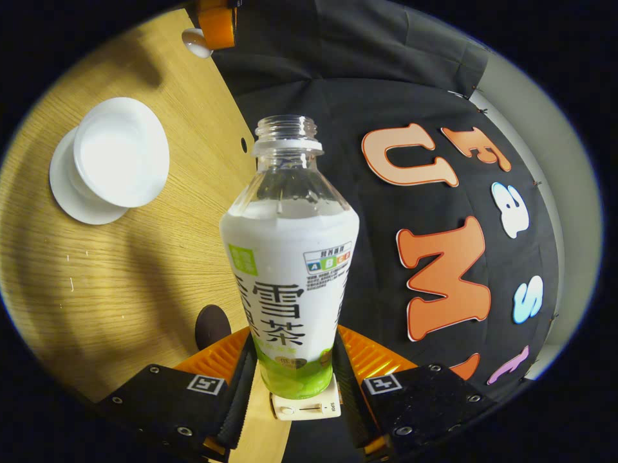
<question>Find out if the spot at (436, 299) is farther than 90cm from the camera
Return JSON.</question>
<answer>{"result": false}</answer>
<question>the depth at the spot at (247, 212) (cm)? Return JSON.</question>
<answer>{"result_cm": 6.9}</answer>
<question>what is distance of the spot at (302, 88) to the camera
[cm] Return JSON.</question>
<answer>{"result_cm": 59.3}</answer>
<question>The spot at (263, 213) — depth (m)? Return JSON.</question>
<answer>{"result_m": 0.068}</answer>
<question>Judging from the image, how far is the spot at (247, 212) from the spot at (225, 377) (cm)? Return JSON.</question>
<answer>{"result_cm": 8.6}</answer>
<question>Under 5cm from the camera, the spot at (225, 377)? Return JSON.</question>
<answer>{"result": false}</answer>
